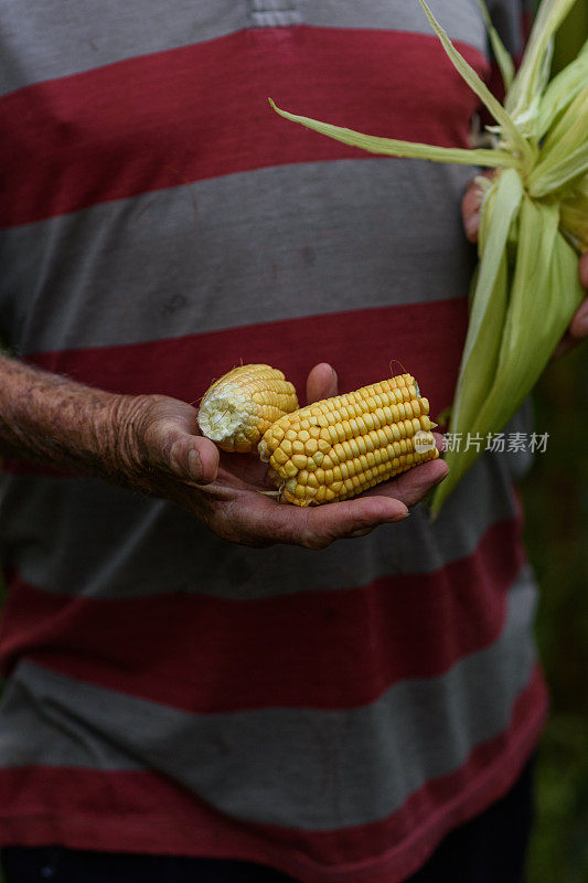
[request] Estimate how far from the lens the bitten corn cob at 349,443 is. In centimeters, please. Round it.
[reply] 60 centimeters.
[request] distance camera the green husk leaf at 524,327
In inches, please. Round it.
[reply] 27 inches.
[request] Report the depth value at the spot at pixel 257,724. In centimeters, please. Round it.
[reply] 71 centimeters.
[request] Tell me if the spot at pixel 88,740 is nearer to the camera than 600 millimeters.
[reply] No.
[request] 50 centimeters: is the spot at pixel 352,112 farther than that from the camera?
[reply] Yes.
